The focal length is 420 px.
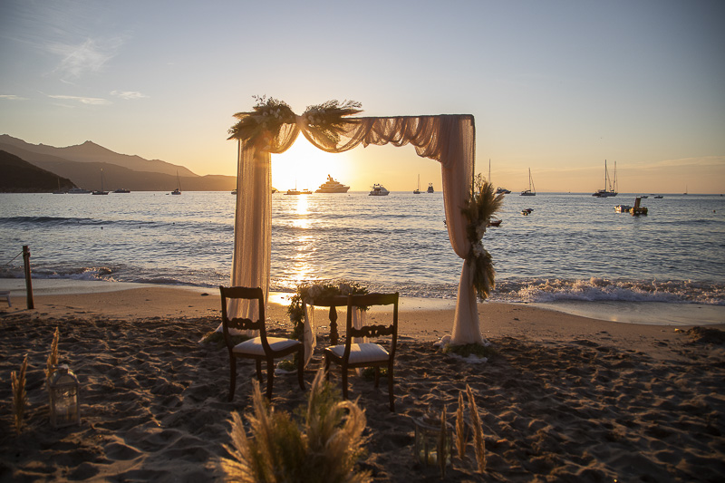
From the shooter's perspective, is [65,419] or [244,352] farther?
[244,352]

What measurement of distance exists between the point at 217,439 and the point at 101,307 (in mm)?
6269

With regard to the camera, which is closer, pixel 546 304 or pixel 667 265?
pixel 546 304

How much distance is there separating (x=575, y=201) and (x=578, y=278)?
248 ft

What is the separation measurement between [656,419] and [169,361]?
16.6 ft

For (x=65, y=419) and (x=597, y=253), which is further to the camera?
(x=597, y=253)

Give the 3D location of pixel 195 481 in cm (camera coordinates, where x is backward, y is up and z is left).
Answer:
(-270, -154, 107)

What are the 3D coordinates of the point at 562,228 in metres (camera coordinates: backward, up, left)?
(-29.83, 0.90, -14.17)

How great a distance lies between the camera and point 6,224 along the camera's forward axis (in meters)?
28.6

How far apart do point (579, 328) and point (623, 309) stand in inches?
92.9

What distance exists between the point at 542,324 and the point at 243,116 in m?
5.90

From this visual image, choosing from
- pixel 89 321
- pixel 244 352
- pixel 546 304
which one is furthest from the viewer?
pixel 546 304

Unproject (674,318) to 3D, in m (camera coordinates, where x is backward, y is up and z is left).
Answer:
(-7.87, -1.44, -5.84)

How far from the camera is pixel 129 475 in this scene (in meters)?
2.75

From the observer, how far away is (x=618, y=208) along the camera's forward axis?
151 ft

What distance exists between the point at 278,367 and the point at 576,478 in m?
3.27

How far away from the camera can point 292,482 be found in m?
1.54

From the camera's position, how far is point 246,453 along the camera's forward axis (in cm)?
155

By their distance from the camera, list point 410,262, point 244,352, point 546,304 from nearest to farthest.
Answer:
point 244,352
point 546,304
point 410,262

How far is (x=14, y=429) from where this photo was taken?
10.7 ft

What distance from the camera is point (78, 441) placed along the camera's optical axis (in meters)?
3.15

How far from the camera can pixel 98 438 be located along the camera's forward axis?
323 centimetres

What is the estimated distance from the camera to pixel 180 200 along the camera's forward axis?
237 feet
